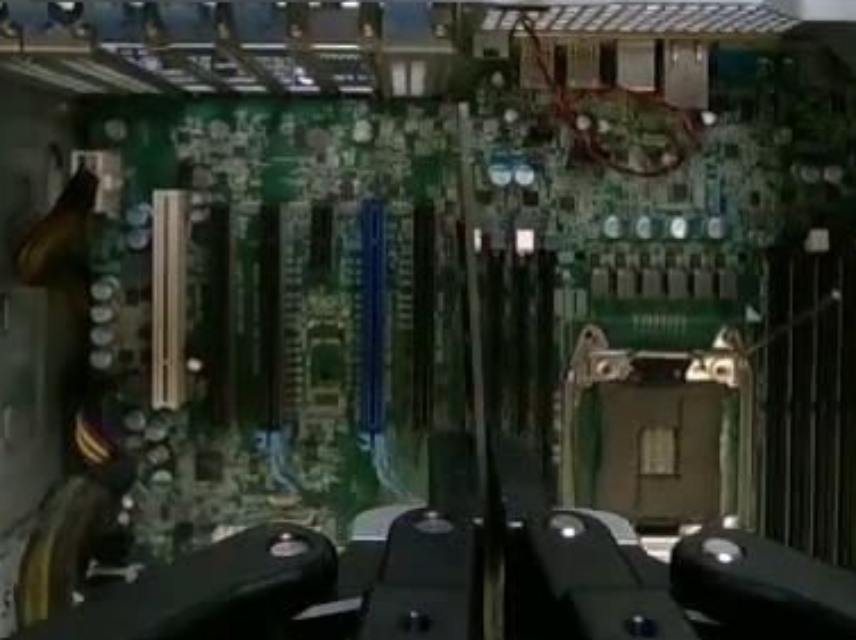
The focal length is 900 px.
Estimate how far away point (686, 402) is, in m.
0.365
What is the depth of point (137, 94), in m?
0.360
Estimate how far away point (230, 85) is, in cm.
33.9
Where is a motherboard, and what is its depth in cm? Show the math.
Location: (278, 293)
Edge pixels: (92, 314), (765, 281)
Span in pixels = √((765 − 92)² + (314 − 281)²) = 674 px
Real span ≈ 27.3 cm
Depth = focal length × real span ÷ span in pixels = 900 × 27.3 ÷ 674 = 36.5 cm
